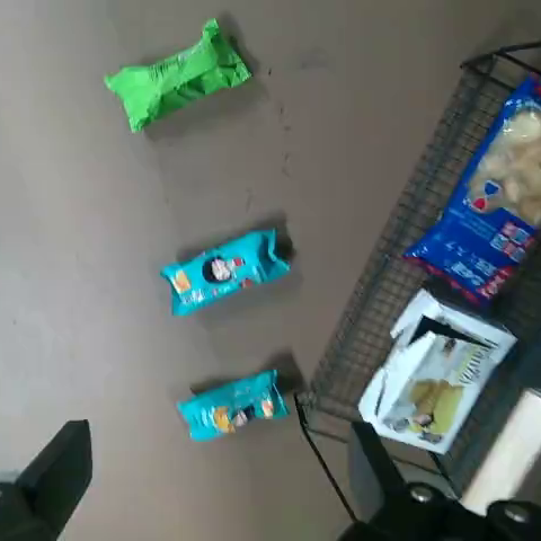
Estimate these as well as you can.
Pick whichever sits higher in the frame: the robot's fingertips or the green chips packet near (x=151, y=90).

The green chips packet near (x=151, y=90).

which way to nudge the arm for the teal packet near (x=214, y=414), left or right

left

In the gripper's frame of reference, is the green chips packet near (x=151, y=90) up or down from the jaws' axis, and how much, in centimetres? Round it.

up by 19

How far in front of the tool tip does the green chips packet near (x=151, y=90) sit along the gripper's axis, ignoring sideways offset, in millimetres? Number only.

260

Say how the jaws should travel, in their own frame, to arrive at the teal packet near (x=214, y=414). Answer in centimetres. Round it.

left by 3; down by 14; forward by 31

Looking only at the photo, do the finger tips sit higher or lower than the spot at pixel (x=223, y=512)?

Higher.

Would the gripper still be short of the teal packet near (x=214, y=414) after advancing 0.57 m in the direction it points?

No.

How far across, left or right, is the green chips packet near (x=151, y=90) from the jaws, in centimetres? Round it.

left by 8

